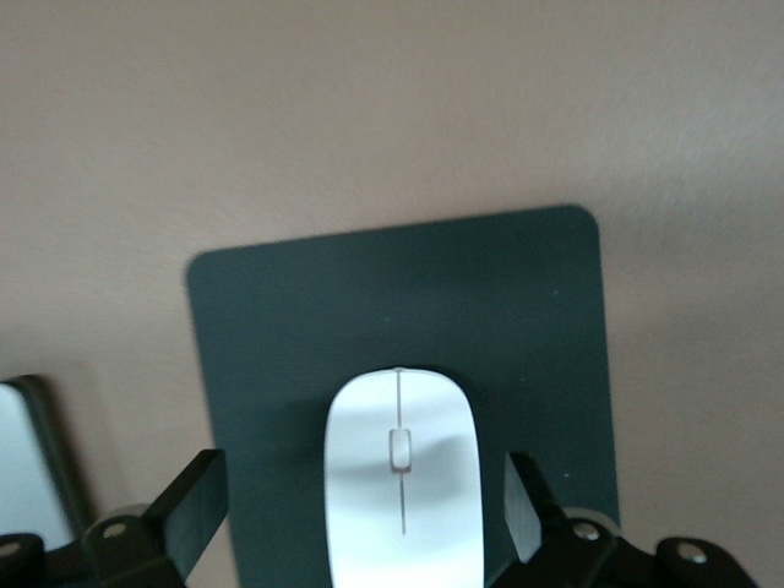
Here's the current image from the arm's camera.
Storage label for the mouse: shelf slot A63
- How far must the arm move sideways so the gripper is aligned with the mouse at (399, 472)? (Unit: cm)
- 1.2 centimeters right
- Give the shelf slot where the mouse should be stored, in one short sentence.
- The mouse should be stored in shelf slot A63.
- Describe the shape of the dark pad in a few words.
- Rectangular with rounded corners
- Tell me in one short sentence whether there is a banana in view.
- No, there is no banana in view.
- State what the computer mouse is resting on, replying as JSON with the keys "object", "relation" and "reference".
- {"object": "computer mouse", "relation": "on", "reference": "mouse pad"}
